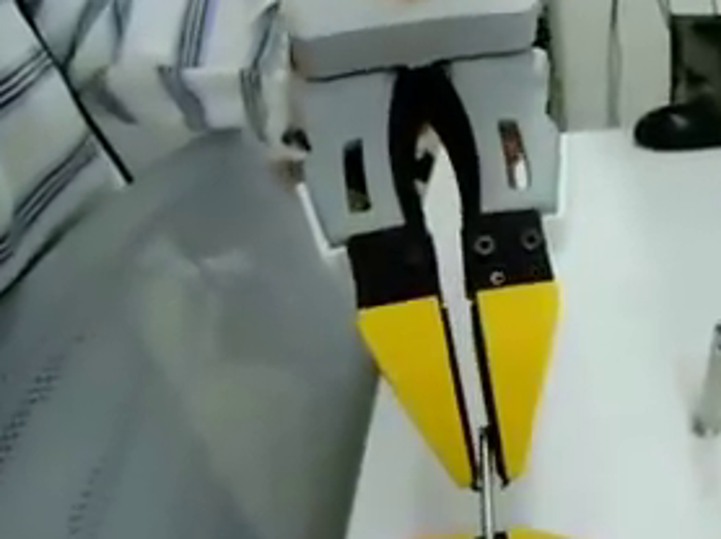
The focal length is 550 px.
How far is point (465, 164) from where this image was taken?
0.520 ft

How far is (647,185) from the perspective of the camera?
41.3cm

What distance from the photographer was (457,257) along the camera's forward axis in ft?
1.287

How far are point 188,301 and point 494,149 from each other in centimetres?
17.2

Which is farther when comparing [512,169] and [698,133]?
[698,133]

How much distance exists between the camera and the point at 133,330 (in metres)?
0.235

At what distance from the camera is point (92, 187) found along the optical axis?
0.243 m

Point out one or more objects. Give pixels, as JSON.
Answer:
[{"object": "cotter pin", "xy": [488, 498]}]

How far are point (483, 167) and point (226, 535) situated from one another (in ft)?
0.649

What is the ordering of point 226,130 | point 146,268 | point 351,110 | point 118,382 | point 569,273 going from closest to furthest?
1. point 351,110
2. point 118,382
3. point 146,268
4. point 226,130
5. point 569,273

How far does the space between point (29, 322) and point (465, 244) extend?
0.592ft

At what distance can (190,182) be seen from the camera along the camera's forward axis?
278 mm

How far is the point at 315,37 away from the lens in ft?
0.506

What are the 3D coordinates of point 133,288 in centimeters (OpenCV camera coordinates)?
(-10.6, 0.8, 24.1)

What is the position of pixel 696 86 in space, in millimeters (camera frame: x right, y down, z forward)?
(1383, -808, 1927)

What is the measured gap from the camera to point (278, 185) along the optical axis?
1.067ft

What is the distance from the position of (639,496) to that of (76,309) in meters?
0.259

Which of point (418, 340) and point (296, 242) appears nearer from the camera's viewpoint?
point (418, 340)
